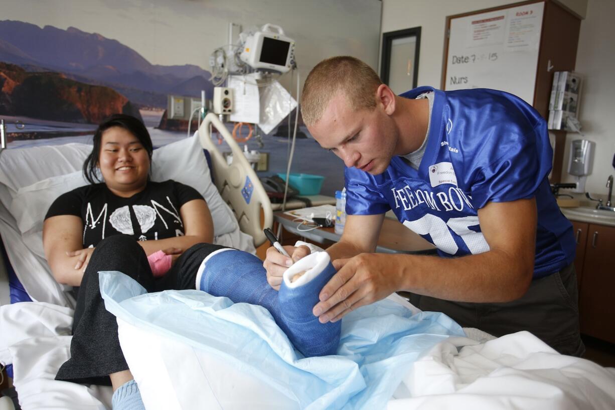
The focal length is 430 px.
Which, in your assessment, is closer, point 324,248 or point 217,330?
point 217,330

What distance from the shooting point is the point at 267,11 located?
288 cm

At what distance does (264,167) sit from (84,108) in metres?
1.20

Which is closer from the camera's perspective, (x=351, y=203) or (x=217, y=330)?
(x=217, y=330)

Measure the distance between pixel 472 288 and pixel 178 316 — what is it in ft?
1.99

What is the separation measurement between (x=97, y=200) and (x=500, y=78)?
259cm

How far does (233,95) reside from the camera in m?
2.79

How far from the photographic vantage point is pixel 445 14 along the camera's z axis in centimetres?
323

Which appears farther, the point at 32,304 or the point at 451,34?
the point at 451,34

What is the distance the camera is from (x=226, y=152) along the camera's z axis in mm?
2791

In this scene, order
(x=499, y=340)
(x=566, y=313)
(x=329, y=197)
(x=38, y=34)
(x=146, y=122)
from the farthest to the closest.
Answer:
(x=329, y=197), (x=146, y=122), (x=38, y=34), (x=566, y=313), (x=499, y=340)

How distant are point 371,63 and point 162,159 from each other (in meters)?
2.15

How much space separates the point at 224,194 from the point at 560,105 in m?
2.19

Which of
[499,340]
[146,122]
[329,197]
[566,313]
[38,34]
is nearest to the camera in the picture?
[499,340]

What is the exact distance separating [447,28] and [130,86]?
2.27 metres

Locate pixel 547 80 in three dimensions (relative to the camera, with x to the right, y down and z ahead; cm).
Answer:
(155, -81, 281)

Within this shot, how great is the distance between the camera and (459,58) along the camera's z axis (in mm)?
3150

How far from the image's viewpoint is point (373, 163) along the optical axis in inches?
41.9

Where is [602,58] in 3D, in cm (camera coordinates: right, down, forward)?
(193, -96, 284)

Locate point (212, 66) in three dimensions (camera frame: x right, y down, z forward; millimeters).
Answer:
(-588, -856, 2682)

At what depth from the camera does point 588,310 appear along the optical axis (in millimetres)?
2510

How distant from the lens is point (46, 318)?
1347 mm

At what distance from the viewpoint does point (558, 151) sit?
9.78ft
